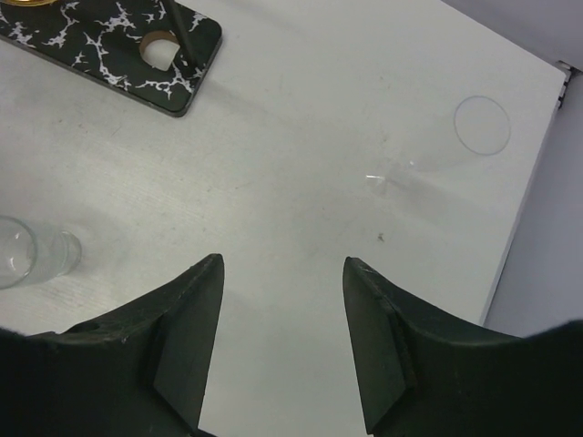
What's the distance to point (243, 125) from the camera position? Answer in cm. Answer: around 48.1 cm
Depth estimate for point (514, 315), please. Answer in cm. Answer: around 50.5 cm
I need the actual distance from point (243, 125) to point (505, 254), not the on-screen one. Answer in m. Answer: around 0.428 m
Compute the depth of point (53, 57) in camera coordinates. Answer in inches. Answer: around 17.1 in
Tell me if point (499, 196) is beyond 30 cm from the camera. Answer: yes
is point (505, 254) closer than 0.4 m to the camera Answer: no
